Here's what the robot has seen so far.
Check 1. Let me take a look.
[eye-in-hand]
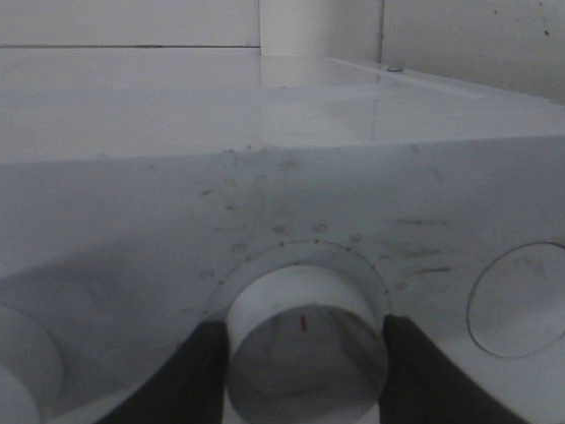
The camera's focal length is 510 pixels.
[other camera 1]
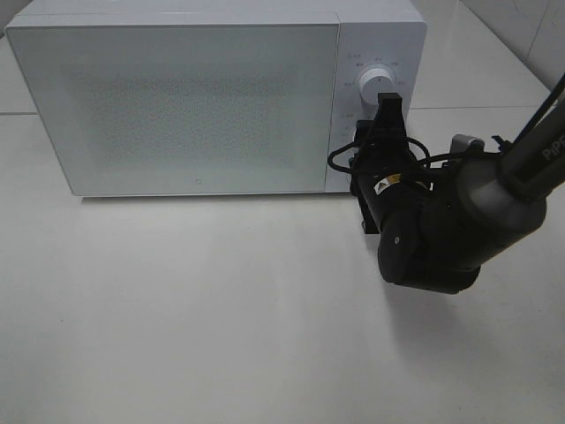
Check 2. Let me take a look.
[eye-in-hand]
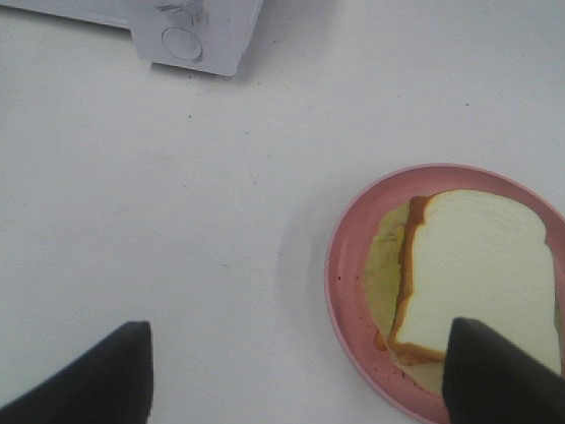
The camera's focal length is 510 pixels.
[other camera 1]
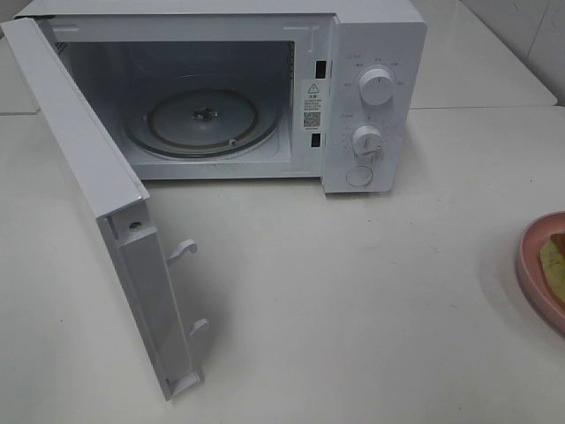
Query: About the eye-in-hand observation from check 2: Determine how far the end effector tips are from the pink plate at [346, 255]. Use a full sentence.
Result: From the end effector fingertips to the pink plate at [346, 255] it is 28.3 centimeters.
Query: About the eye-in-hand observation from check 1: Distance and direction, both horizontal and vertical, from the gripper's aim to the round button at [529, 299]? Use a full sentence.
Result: The end effector points straight at the round button at [529, 299] after shifting 6.2 centimeters right and 0.4 centimeters up.
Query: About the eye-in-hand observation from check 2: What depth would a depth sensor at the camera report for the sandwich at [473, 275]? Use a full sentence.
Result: From the lens, the sandwich at [473, 275] is about 35.3 centimeters away.
